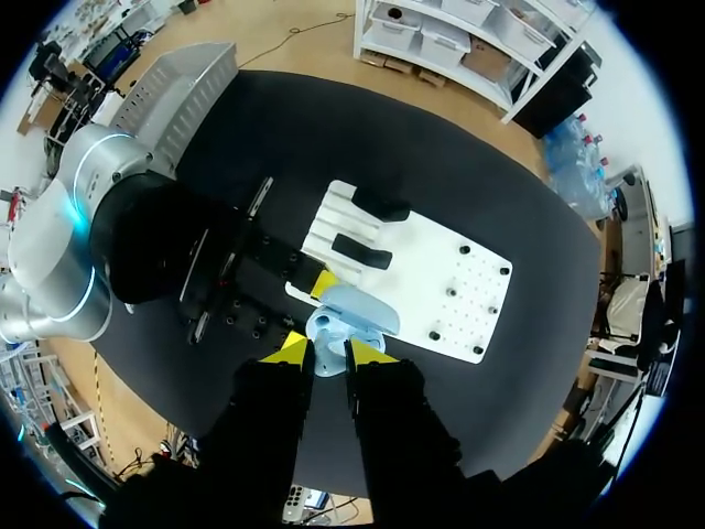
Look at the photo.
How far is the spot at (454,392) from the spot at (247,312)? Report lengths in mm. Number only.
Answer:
312
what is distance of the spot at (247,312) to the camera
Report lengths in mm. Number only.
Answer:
141
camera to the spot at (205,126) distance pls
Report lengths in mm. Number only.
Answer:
305
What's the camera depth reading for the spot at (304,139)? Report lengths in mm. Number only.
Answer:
303
